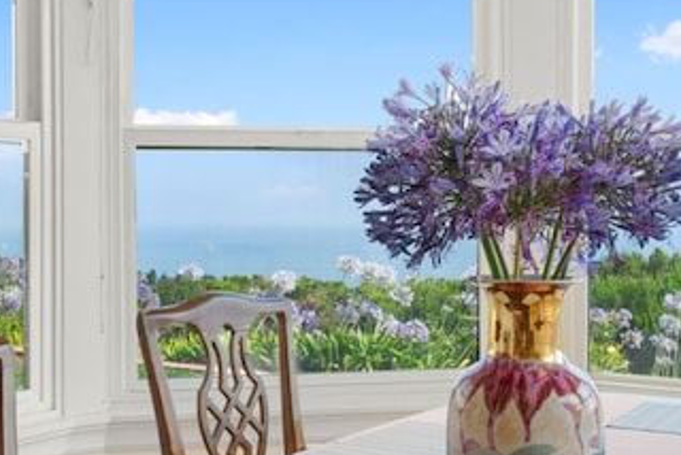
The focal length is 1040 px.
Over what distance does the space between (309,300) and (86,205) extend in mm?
716

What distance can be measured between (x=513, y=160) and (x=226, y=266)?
1.99m

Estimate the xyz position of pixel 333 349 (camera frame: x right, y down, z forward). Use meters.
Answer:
(-0.02, 0.36, 3.06)

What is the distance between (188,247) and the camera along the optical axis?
2936 millimetres

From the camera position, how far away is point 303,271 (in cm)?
305

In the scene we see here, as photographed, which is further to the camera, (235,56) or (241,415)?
(235,56)

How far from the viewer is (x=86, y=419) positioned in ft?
8.97

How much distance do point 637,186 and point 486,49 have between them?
2143 mm

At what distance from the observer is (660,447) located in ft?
5.95

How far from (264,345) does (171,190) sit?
0.53 metres

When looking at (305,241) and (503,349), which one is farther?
(305,241)

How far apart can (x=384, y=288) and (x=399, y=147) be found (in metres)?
2.05

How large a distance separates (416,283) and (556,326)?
2003 mm

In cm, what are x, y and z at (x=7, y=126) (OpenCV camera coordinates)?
(-86, -26, 262)

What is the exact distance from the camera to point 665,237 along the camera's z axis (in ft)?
3.54

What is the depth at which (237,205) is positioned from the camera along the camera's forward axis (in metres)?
2.97

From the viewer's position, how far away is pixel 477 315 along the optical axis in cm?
315

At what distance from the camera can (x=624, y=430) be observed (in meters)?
1.94

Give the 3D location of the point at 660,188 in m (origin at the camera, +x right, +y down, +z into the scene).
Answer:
(0.32, -0.04, 1.06)

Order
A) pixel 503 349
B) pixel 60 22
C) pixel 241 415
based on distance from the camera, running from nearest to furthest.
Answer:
1. pixel 503 349
2. pixel 241 415
3. pixel 60 22

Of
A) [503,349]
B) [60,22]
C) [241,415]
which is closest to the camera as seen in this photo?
[503,349]

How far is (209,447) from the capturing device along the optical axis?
1822mm

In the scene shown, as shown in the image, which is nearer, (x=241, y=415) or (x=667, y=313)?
(x=241, y=415)
